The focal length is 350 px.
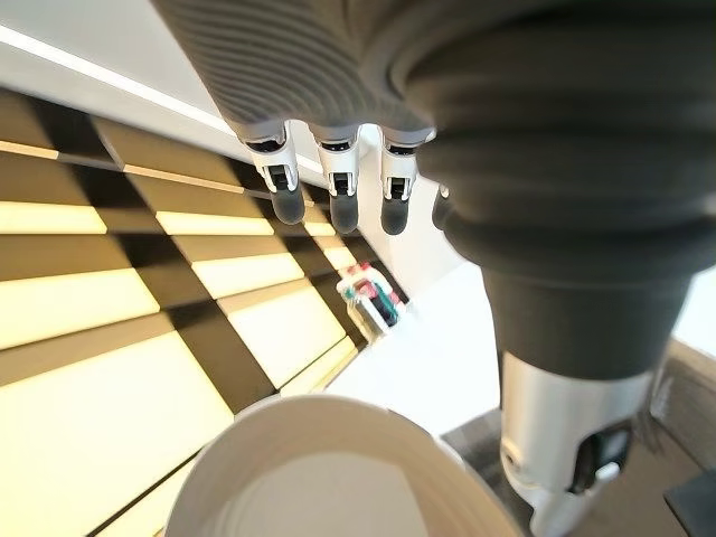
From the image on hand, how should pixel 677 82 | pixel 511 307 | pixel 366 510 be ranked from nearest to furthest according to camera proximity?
pixel 677 82 < pixel 511 307 < pixel 366 510

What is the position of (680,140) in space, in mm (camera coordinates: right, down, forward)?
(41, -20, 46)

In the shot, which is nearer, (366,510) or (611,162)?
(611,162)

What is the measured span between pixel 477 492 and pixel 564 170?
122 mm

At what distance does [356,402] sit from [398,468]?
0.035m

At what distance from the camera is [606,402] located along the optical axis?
0.205 ft

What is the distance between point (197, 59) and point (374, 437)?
0.493 ft

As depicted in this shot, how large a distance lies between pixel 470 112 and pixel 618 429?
0.202 ft

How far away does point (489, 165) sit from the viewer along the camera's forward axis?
0.182 ft

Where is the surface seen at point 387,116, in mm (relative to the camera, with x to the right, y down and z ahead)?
(6, -45, 91)

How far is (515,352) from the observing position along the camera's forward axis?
0.225ft

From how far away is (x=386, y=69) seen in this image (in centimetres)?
6.2

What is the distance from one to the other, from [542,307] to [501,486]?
8.2 centimetres

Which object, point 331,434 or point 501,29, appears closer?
point 501,29

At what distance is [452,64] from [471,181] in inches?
0.69

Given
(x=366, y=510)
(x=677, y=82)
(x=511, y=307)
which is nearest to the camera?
(x=677, y=82)

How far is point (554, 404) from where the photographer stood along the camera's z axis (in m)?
0.066

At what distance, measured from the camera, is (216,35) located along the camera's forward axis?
0.069m

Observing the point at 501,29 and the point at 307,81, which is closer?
the point at 501,29

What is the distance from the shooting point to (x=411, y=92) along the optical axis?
0.202ft

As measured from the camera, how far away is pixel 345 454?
0.559ft

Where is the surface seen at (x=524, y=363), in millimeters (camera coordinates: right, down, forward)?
(30, 14, 67)

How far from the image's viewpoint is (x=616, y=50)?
1.71 inches
